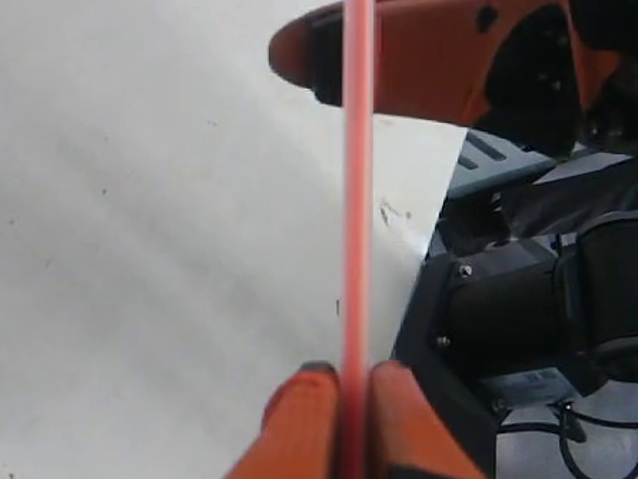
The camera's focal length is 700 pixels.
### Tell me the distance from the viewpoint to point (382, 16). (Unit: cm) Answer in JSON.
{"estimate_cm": 19.9}

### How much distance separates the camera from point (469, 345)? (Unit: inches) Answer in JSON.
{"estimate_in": 19.0}

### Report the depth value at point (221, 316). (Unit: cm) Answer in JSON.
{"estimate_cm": 39.0}

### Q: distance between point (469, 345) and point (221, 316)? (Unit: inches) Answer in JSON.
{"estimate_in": 7.3}

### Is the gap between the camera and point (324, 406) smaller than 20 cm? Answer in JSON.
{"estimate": true}

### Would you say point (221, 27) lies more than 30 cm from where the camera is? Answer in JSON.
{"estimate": true}

